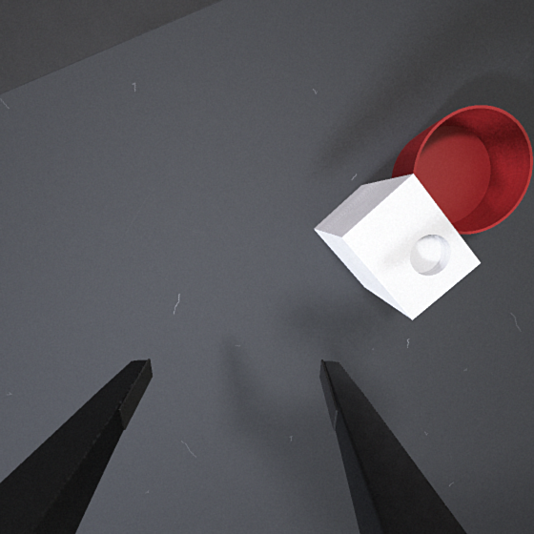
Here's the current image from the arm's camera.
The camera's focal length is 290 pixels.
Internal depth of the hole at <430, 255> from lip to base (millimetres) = 8 mm
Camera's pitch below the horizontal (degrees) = 78°
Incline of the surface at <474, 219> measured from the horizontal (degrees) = 84°
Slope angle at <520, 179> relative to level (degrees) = 86°
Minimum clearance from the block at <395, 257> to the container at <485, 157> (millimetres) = 7 mm
